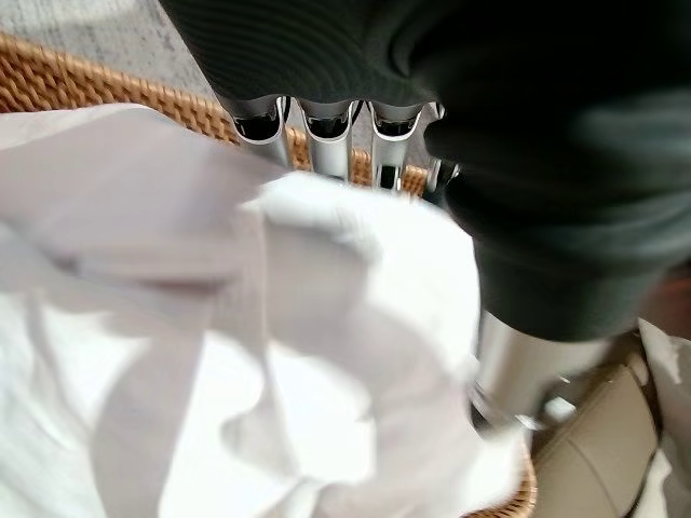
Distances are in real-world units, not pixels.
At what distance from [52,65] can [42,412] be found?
0.174 meters

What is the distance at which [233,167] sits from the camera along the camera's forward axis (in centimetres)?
12.3

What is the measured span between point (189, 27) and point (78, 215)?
86mm

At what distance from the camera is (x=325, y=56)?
0.065 meters

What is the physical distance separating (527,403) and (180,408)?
0.109m

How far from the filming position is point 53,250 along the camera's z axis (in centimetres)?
12.2

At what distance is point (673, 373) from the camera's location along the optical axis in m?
0.449

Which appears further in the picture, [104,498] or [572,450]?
[572,450]

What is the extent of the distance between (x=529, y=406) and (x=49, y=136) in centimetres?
17.6

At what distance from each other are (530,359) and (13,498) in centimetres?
15.1

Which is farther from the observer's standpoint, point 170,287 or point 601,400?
point 601,400

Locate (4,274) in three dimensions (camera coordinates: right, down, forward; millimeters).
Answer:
(-122, -1, 117)

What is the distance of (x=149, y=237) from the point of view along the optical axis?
0.410 ft

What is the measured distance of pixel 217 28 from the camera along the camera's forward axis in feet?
0.224

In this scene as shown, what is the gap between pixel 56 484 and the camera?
0.105 meters

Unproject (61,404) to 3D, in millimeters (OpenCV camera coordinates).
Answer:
(-97, 43, 111)

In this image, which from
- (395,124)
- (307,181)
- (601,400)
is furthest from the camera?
(601,400)

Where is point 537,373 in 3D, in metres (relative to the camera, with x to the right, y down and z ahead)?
(0.035, 0.019, 0.064)

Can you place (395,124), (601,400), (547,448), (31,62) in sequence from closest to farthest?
1. (395,124)
2. (31,62)
3. (547,448)
4. (601,400)

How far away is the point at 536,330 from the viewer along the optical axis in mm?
57

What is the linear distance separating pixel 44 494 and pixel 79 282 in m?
0.069

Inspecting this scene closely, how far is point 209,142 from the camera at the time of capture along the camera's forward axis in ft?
0.405
